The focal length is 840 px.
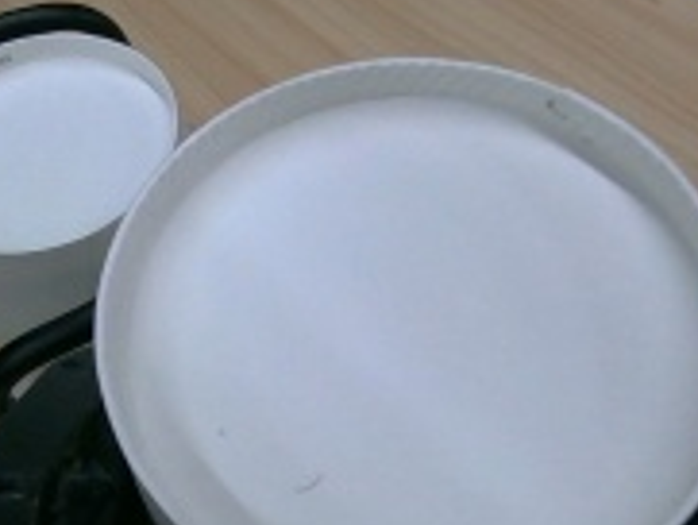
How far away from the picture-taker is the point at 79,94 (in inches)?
6.48

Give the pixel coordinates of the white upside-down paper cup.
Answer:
[422, 337]

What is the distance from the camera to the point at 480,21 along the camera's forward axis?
14.64 inches

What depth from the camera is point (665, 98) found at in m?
0.35

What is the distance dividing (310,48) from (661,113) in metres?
0.15

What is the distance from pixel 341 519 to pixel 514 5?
0.34 m

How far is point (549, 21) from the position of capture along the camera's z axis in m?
0.37

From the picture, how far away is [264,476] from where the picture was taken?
74mm

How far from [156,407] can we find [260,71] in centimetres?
29.7

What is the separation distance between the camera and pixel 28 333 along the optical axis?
0.483 feet

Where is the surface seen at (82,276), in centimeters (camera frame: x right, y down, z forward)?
(-4.7, 0.2, 14.6)

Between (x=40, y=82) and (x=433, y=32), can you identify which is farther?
(x=433, y=32)

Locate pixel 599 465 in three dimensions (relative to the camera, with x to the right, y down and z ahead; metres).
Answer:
(0.022, 0.018, 0.074)

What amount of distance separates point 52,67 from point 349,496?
0.420 feet

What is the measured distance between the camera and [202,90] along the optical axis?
353mm

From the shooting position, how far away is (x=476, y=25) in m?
0.37
